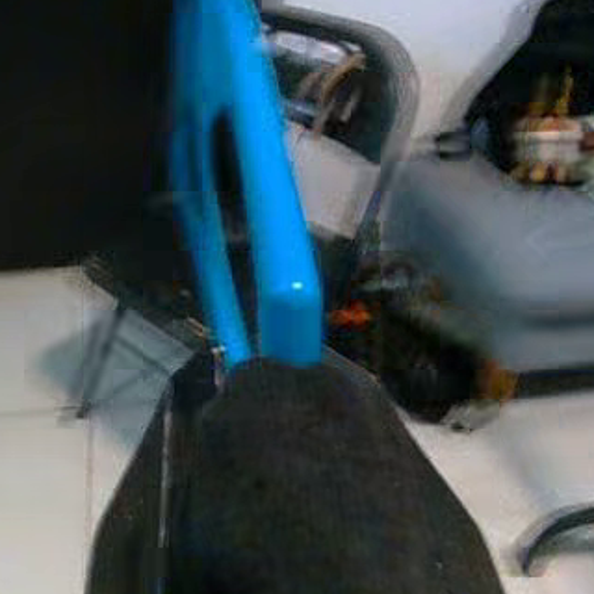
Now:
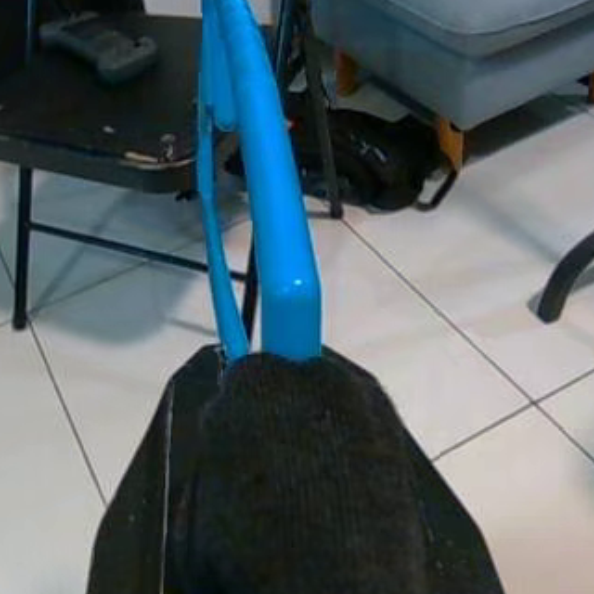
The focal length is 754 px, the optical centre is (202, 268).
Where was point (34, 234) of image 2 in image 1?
[115, 344]
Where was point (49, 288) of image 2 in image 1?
[113, 392]
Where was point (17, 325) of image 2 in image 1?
[80, 414]
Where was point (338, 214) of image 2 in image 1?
hidden
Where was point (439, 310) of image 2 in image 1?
hidden
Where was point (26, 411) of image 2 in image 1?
[58, 487]
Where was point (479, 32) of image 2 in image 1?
[531, 299]
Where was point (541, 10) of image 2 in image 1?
out of view
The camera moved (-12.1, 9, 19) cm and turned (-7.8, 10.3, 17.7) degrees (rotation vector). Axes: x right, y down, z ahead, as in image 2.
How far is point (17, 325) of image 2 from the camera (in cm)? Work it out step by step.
Same point in image 1: (80, 414)
Lens distortion: small
With the camera's turn undone = (80, 414) rotated by (7.8, -10.3, -17.7) degrees = (-22, 366)
Parallax in y = 366 − 325 = 41 px
Pixels from centre = 366 − 268 = 98 px
Depth = (focal length × move down − pixels from centre × move ahead) ÷ parallax = (754 × 9 − 98 × 19) ÷ 41 = (6786 − 1862) ÷ 41 = 4924 ÷ 41 = 120.1 cm
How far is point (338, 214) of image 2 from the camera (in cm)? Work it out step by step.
Same point in image 1: hidden, so can't triangulate
Estimated depth ≈ 130.1 cm
